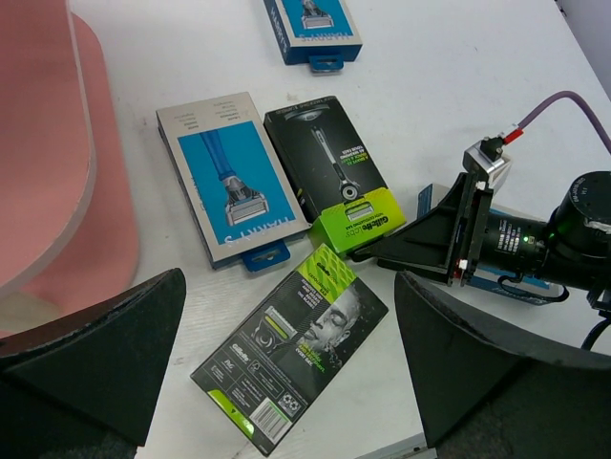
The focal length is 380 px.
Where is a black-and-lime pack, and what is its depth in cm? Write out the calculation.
Location: (345, 196)
Endpoints: (297, 105), (366, 243)
Size in the image = sqrt((366 - 297)^2 + (243 - 105)^2) = 154 px
True size ≈ 18.2 cm
Depth = focal length * true size / size in the image = 380 * 18.2 / 154 = 44.9 cm
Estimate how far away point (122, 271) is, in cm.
36.2
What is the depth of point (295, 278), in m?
0.373
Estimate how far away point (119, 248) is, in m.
0.368
